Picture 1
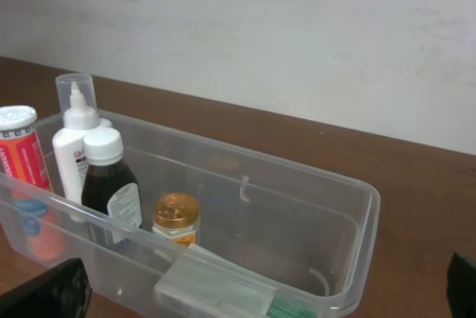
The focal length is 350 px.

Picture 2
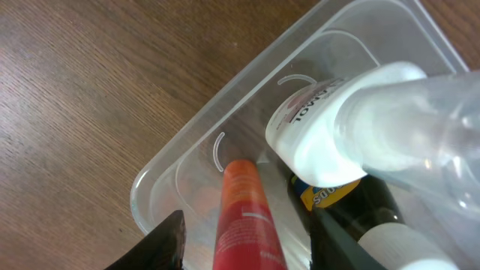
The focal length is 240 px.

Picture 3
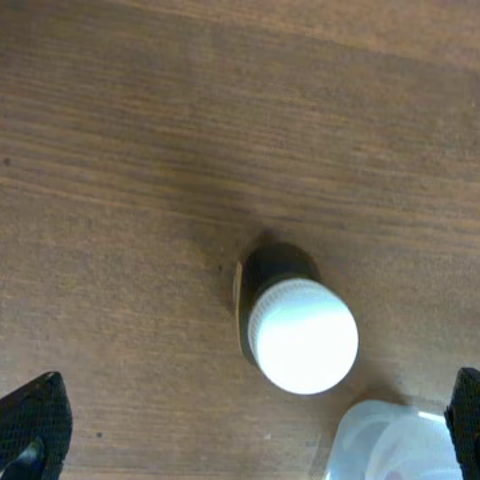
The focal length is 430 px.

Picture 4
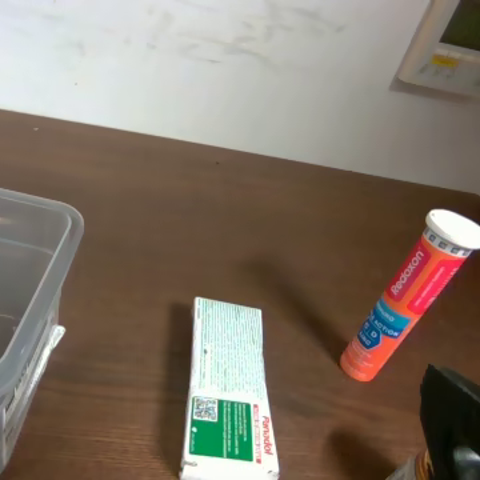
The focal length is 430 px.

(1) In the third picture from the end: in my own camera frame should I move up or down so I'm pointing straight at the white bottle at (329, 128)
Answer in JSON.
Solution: {"estimate": "up"}
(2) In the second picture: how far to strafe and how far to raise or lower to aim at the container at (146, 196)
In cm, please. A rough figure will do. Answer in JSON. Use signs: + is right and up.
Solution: {"right_cm": -4, "up_cm": 1}
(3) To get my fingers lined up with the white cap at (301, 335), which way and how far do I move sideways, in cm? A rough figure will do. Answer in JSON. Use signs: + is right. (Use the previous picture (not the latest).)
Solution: {"right_cm": 1}
